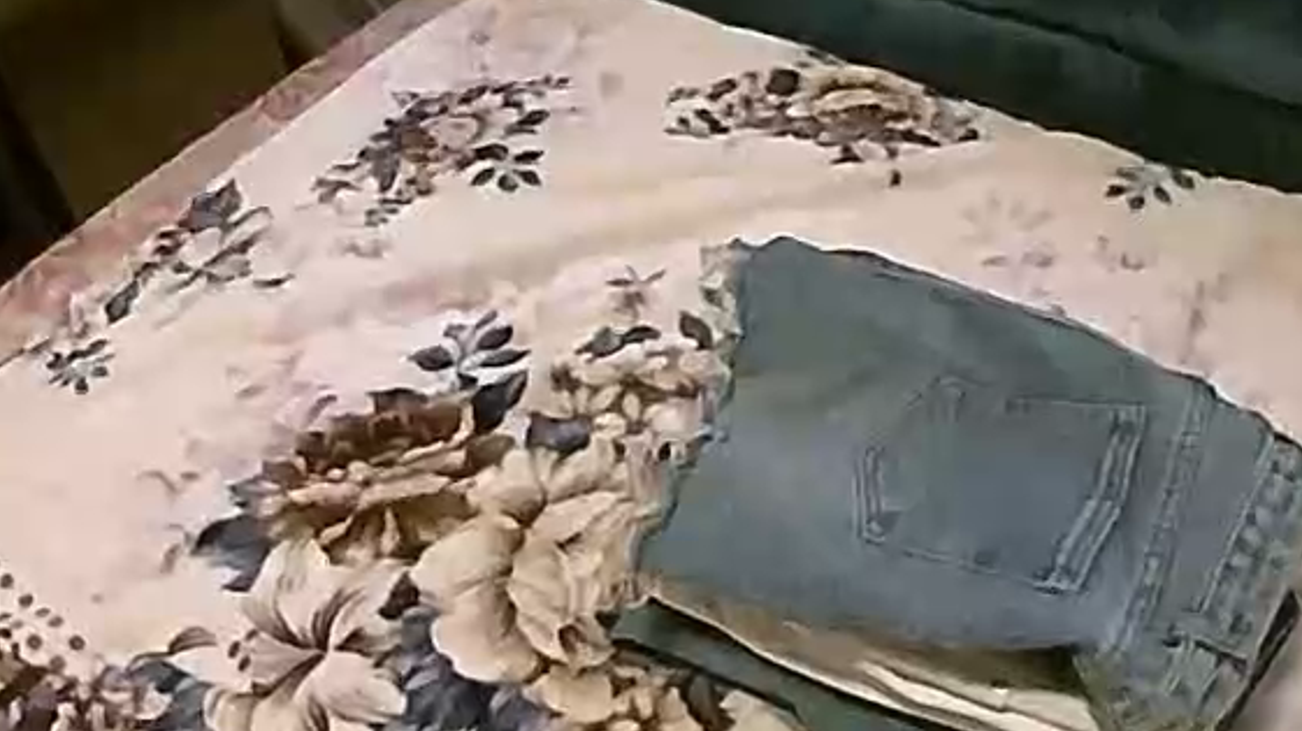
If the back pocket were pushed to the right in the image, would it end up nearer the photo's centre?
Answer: no
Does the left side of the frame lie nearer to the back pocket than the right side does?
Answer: no
